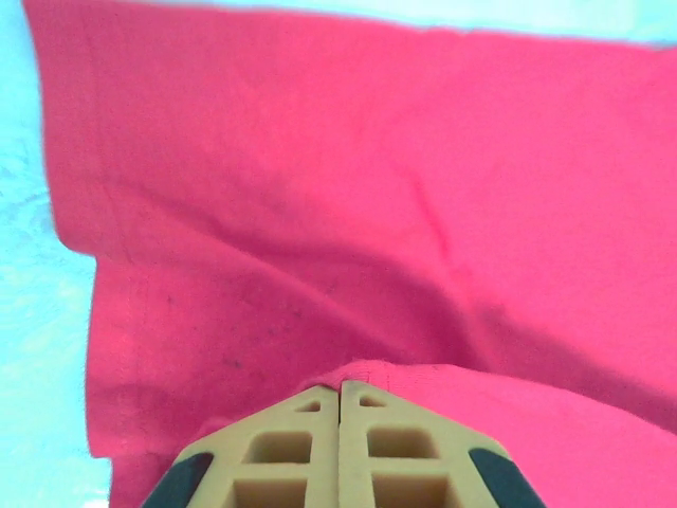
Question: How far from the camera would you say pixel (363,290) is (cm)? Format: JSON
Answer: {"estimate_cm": 19.6}

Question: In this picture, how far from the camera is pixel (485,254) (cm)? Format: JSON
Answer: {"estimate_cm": 21.2}

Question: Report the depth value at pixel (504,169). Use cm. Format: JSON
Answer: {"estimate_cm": 22.0}

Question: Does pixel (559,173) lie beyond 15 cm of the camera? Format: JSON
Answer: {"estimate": true}

